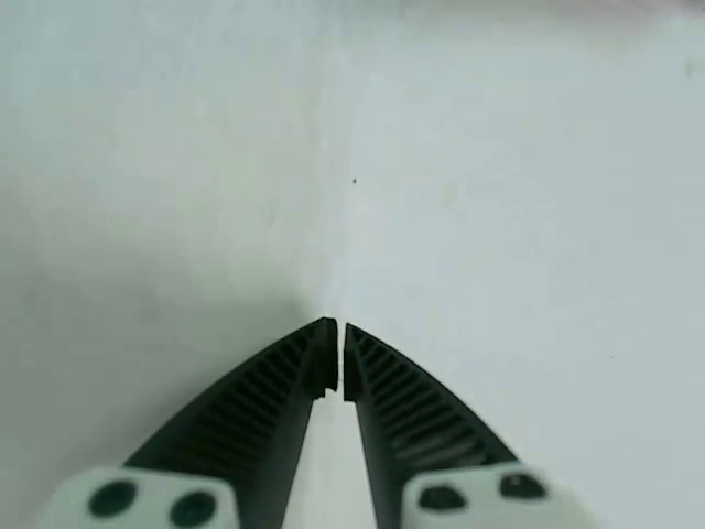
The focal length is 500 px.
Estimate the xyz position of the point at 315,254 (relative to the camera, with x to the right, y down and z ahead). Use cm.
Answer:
(-1.3, -0.3, 13.6)

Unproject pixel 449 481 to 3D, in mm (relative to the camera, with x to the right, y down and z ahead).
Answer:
(13, 33, 76)

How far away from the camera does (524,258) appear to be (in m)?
0.162

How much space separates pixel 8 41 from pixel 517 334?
0.157 m

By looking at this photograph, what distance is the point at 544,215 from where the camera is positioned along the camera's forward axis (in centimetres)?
16.5

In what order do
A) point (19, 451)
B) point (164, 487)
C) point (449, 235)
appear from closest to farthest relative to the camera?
point (164, 487) → point (19, 451) → point (449, 235)

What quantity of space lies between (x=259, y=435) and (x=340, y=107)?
91 millimetres

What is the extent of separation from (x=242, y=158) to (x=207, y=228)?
0.021 metres

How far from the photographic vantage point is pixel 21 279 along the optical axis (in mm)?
111

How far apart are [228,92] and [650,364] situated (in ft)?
0.559

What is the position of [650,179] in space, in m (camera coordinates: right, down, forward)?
(0.105, -0.031, 0.183)

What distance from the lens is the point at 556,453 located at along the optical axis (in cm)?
16.7

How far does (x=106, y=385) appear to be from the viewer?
0.118 meters

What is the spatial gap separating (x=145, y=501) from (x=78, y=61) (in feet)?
0.325

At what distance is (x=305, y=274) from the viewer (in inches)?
5.32

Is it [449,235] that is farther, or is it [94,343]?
[449,235]

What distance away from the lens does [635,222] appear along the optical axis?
180 mm

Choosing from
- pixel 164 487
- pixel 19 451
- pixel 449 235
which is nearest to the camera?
pixel 164 487

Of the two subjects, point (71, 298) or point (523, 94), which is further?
point (523, 94)

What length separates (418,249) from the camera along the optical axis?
0.485 feet

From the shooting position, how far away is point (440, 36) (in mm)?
151

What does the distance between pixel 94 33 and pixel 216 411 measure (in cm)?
9.2

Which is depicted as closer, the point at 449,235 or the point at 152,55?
the point at 152,55
